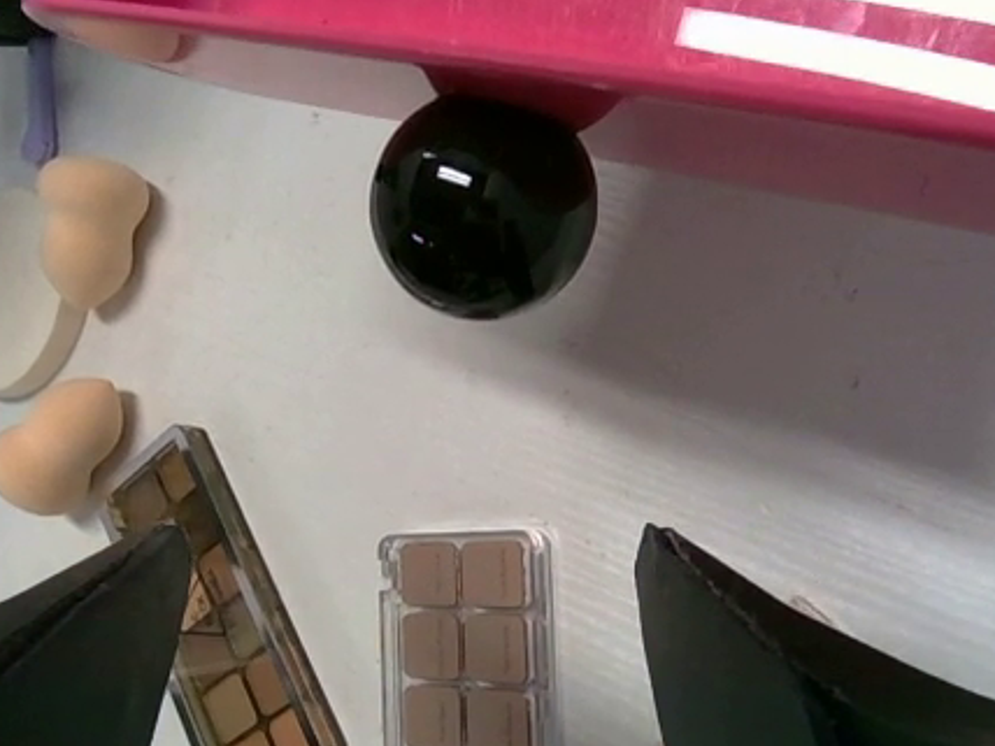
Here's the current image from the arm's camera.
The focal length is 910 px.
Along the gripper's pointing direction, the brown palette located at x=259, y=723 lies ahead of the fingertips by four centimetres.
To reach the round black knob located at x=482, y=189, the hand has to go right.
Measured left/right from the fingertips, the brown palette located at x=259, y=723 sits six centimetres left.
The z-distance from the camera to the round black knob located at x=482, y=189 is eleven centimetres.
